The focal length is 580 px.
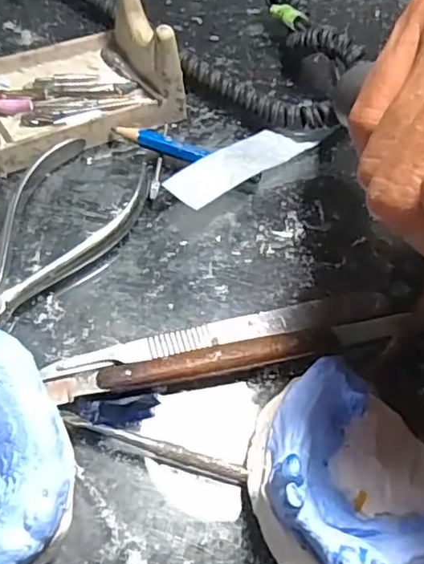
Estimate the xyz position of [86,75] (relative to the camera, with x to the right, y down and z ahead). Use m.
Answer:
(-0.060, -0.099, 0.271)

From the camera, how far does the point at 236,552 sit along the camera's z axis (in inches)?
6.91

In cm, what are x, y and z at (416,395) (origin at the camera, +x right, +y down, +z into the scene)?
(7.0, 3.9, 21.0)

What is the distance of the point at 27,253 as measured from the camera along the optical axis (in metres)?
0.222

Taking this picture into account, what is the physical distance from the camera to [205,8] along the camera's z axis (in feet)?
1.074

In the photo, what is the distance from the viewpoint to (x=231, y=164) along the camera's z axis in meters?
0.250

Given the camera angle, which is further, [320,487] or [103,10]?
[103,10]

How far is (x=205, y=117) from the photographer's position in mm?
279

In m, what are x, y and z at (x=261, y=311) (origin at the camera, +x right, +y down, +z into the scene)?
(0.018, 0.011, 0.219)

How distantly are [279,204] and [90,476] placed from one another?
135mm

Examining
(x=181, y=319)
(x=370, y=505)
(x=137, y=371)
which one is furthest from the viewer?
(x=181, y=319)

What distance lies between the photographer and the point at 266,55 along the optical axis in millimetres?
310

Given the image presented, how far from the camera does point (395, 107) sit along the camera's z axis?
0.475 feet

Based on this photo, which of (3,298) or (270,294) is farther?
(270,294)

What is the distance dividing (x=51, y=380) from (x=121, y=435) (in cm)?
3.0

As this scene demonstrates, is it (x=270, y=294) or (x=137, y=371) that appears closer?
(x=137, y=371)

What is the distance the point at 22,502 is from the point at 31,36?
0.805 feet

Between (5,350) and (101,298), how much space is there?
0.207ft

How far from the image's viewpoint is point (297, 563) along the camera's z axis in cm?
16.3

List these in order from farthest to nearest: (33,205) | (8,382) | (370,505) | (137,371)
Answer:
(33,205), (137,371), (370,505), (8,382)

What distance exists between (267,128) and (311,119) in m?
0.021

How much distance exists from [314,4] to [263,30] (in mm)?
43

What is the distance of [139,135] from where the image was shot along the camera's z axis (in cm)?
25.1
